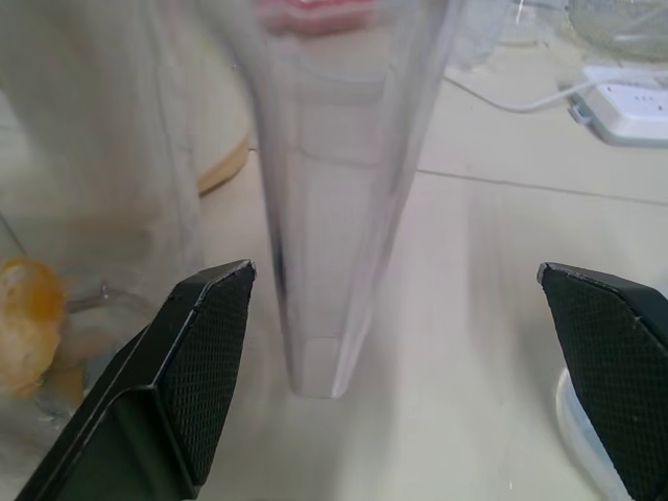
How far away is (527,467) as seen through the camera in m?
0.165

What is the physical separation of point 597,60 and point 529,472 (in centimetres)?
44.6

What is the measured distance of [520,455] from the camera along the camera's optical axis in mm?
168

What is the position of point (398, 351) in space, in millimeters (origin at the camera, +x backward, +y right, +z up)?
(-195, 31, -48)

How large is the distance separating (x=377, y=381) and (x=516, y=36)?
0.447 m

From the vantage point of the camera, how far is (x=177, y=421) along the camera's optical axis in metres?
0.061

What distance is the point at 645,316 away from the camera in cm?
6.7

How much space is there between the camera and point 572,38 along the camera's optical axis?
45.3cm

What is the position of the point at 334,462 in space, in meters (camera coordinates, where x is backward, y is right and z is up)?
(-0.158, 0.001, -0.082)

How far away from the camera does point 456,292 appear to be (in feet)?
0.730

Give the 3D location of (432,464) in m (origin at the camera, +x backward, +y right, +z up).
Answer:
(-0.162, 0.040, -0.085)

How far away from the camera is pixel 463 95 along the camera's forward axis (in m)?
0.369

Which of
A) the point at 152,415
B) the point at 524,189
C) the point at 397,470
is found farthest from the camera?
the point at 524,189

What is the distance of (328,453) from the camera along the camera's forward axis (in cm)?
16.0

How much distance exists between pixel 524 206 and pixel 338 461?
0.206m

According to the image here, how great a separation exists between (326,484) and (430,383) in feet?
0.208

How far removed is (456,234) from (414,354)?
0.090 m

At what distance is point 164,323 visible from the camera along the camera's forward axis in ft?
0.217

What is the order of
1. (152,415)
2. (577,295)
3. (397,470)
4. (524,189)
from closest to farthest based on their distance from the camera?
(152,415), (577,295), (397,470), (524,189)

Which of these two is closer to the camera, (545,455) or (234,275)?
(234,275)

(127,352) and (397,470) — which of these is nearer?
(127,352)

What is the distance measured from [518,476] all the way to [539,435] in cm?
2.2

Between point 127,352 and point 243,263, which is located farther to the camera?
point 243,263
